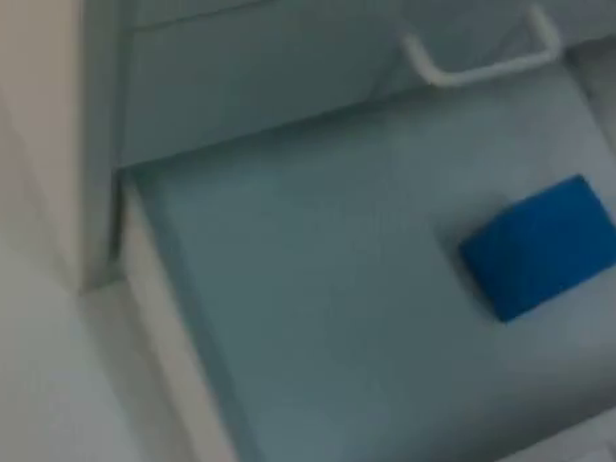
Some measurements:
[request] From this photo, how wide is the blue block?
[reply] 5.1 centimeters or so.
[request] camera to the blue block distance pls
[reply] 41.5 centimeters or so.
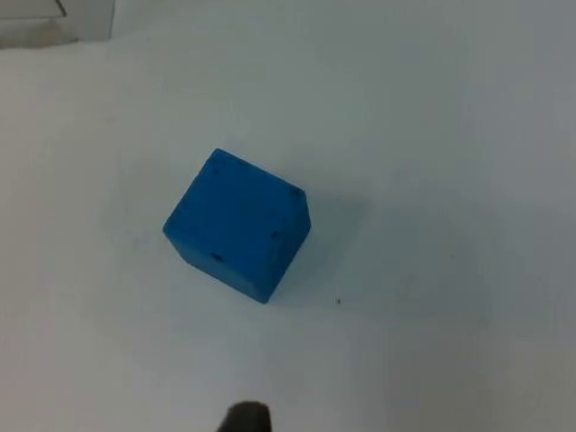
[request] camera to the blue block distance pls
[reply] 33.0 centimeters or so.
